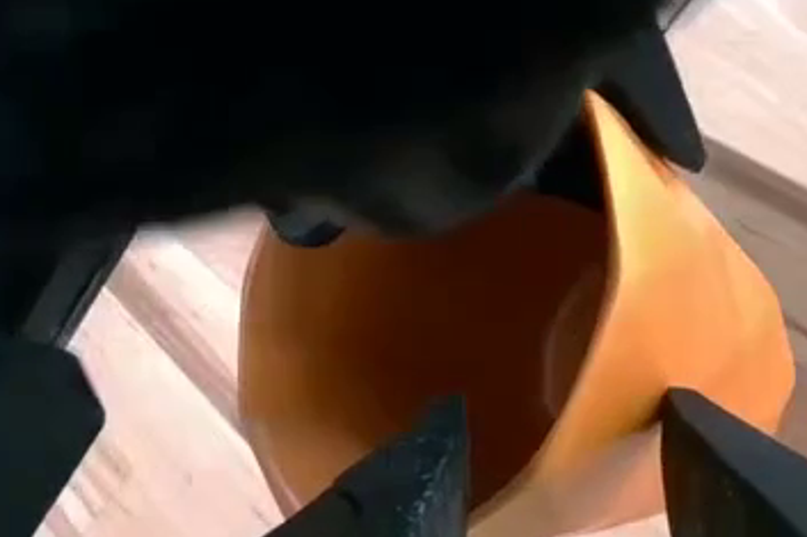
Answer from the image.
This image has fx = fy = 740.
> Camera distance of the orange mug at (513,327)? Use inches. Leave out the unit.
6.5
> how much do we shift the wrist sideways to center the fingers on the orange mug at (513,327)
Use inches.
0.3 left
